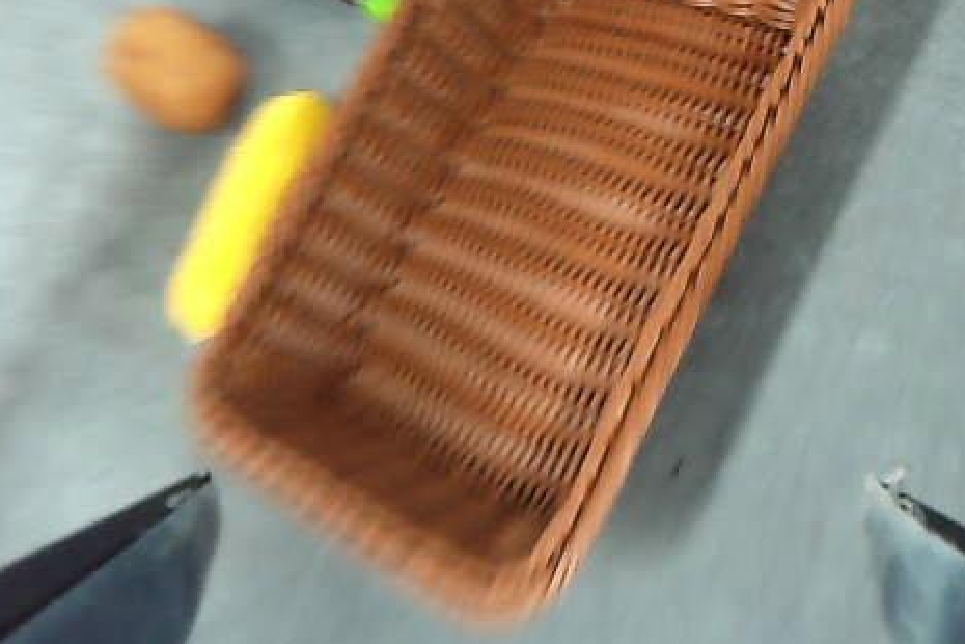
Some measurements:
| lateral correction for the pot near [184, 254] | Pot not visible |
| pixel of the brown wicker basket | [546, 198] |
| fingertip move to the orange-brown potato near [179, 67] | 7.6 inches to the left, 0.7 inches up and 14.9 inches forward |
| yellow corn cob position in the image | [250, 206] |
